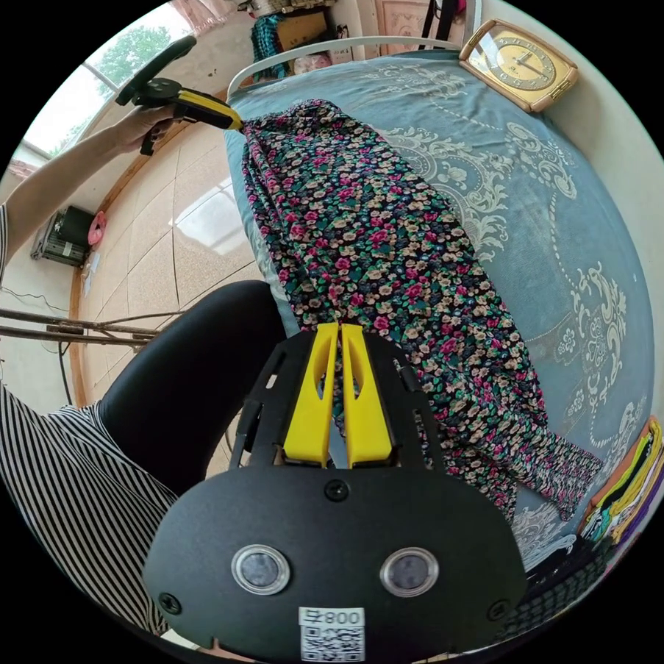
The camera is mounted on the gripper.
Between pixel (368,416) and pixel (427,329), the more distant from the lens is pixel (427,329).
Measured from the camera, the closer of pixel (458,240) and pixel (390,398) is pixel (390,398).
Pixel (431,355) lies at a distance from pixel (427,329) of about 37 millimeters.
The distance from the camera to pixel (448,390) is 259 millimeters.
